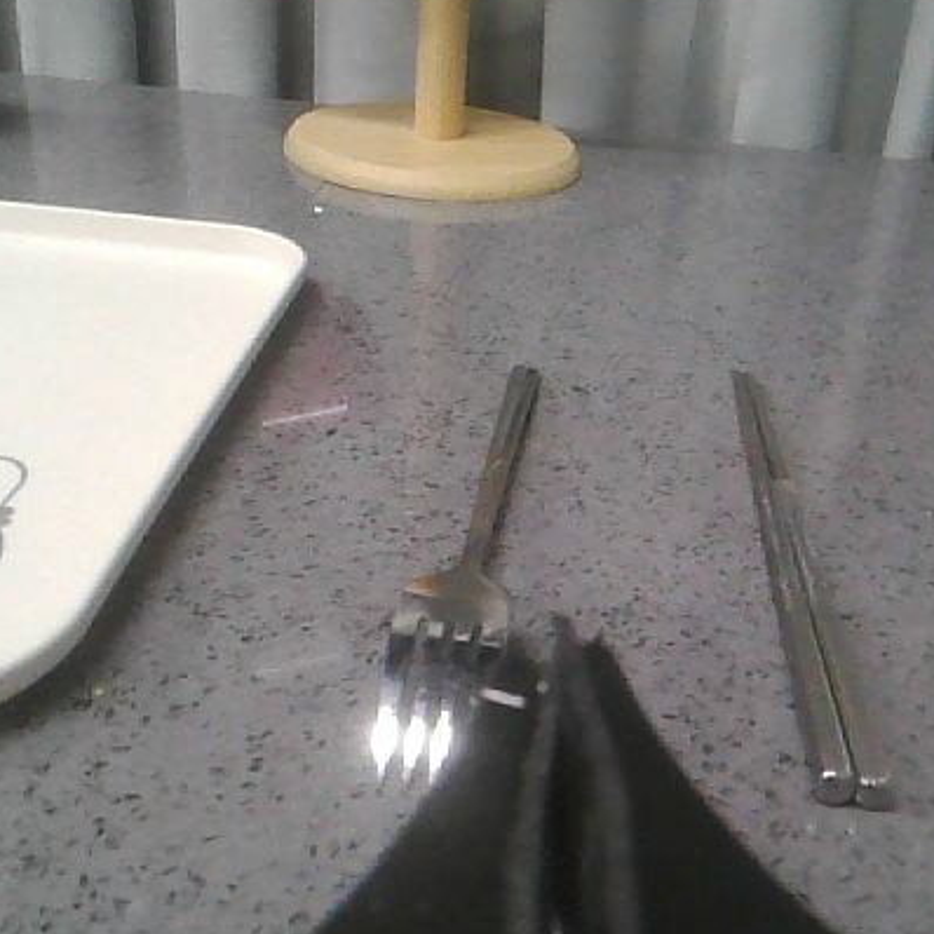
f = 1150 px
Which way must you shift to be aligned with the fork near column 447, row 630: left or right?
left
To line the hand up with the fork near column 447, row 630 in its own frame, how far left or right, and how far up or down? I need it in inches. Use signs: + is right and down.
(-0.9, 2.1)
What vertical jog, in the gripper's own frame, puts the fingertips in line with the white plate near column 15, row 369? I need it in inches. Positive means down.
1.3
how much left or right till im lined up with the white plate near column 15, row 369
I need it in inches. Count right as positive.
-6.2
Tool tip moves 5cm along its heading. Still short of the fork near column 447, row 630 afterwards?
Yes.
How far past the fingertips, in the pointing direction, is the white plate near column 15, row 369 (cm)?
22.5
